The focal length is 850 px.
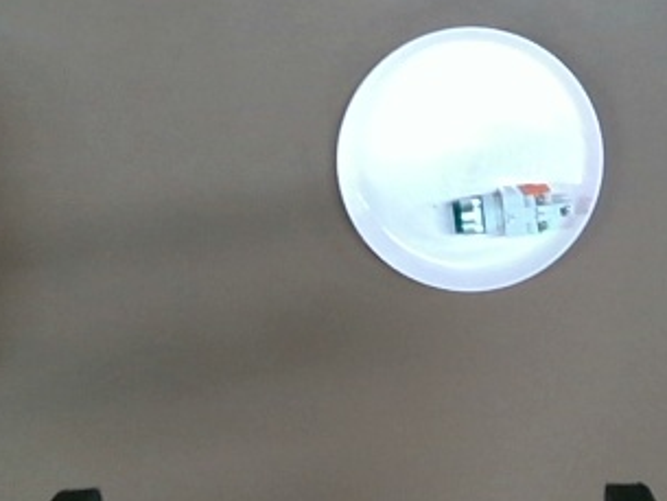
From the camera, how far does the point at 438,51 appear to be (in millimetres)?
575

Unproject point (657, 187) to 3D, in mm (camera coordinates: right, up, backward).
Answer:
(232, 45, -586)

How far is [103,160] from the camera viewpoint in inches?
24.58

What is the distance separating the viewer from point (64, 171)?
2.064 ft

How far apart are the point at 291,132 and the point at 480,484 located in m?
0.301

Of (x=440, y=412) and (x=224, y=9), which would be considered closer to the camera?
(x=224, y=9)

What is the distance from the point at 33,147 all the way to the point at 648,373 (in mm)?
479

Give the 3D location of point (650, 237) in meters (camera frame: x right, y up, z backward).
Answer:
(0.229, 0.009, -0.594)

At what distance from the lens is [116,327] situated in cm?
65.2

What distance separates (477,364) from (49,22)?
39.4 cm

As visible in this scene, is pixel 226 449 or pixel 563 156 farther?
pixel 226 449

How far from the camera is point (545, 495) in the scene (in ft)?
2.123

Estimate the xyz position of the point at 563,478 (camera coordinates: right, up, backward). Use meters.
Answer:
(0.175, -0.173, -0.642)

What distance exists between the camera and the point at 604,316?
61.1 centimetres

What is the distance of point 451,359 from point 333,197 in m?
0.149

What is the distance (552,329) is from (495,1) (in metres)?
0.241

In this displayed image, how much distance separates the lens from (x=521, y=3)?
1.863 ft

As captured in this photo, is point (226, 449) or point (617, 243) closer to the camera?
point (617, 243)

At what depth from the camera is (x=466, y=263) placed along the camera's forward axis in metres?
0.605

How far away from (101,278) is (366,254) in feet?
0.644

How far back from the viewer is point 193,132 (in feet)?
2.010
